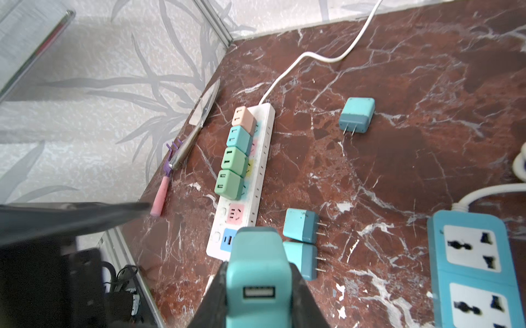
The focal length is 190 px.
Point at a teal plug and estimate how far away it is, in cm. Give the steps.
Location: (359, 108)
Edges: (342, 110), (370, 119)
Size in the image = √((370 - 342)² + (119 - 110)²) = 29 px
Real size ≈ 4.4 cm
Distance from the camera = focal length · real size / size in the image = 190 · 4.4 / 29 = 28.8 cm
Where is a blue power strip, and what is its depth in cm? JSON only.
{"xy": [474, 279], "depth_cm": 16.7}
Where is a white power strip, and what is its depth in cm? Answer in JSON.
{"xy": [236, 213], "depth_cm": 33.4}
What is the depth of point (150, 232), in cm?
49.4
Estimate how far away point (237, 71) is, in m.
0.576
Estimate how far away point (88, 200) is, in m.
0.572
